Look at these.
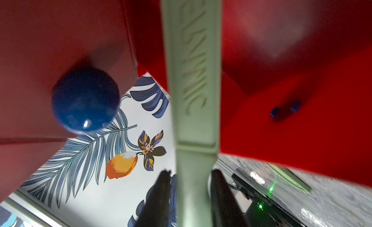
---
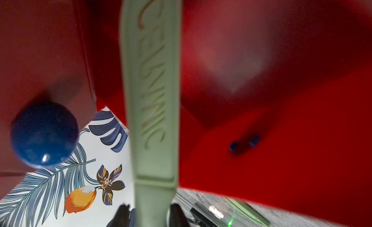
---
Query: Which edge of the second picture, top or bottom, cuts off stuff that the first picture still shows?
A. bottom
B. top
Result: A
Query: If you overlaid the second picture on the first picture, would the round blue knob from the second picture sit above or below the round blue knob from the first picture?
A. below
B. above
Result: A
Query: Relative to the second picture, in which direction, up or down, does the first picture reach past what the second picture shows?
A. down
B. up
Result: A
